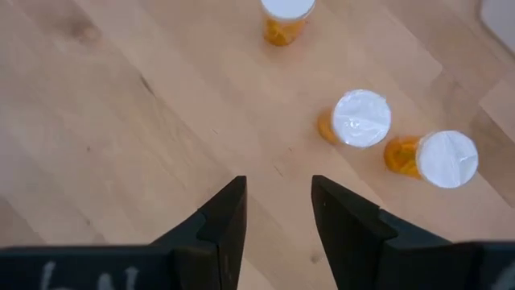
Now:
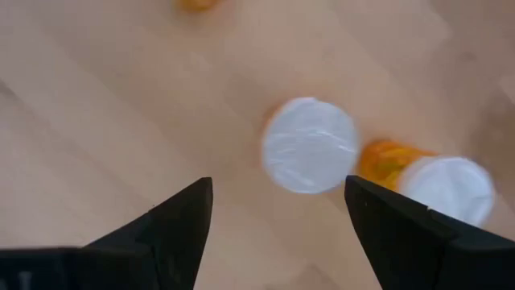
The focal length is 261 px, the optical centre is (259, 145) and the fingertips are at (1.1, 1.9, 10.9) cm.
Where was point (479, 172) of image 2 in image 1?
[469, 140]
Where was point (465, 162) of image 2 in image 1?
[458, 133]
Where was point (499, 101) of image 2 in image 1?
[481, 115]
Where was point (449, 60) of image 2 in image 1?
[444, 87]
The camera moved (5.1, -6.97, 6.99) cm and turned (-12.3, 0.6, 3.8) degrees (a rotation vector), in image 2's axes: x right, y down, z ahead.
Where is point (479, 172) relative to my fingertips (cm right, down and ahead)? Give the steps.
Same point in image 1: (469, 140)
Lens distortion: small
With the camera's turn undone = (469, 140) rotated by (12.3, -0.6, -3.8) degrees = (469, 69)
Parallax in y = 69 − 172 = -103 px
Pixels from centre = 69 − 145 = -76 px
Depth = (focal length × move down − pixels from centre × move ahead) / parallax = (261 × (-6.97) − (-76) × 6.99) / (-103) = (-1819.17 − (-531.24)) / (-103) = -1287.93 / (-103) = 12.5 cm
Right of the camera ≈ 10.7 cm
Down from the camera ≈ 1.3 cm
From the fingertips = (right, down, depth) − fingertips = (10.7, 1.3, 12.5) − (1.1, 1.9, 10.9) = (9.6, -0.6, 1.6) cm
Between the fingers? no
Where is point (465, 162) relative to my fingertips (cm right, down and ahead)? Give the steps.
Same point in image 1: (458, 133)
Lens distortion: small
With the camera's turn undone = (458, 133) rotated by (12.3, -0.6, -3.8) degrees = (458, 62)
Parallax in y = 62 − 162 = -100 px
Pixels from centre = 62 − 145 = -83 px
Depth = (focal length × move down − pixels from centre × move ahead) / parallax = (261 × (-6.97) − (-83) × 6.99) / (-100) = (-1819.17 − (-580.17)) / (-100) = -1239 / (-100) = 12.4 cm
Right of the camera = (x − centre x) × depth / focal length = (465 − 259) × 12.4 / 261 = 9.8 cm
Down from the camera = (y − centre y) × depth / focal length = (162 − 145) × 12.4 / 261 = 0.8 cm
From the fingertips = (right, down, depth) − fingertips = (9.8, 0.8, 12.4) − (1.1, 1.9, 10.9) = (8.7, -1.1, 1.5) cm
Between the fingers? no
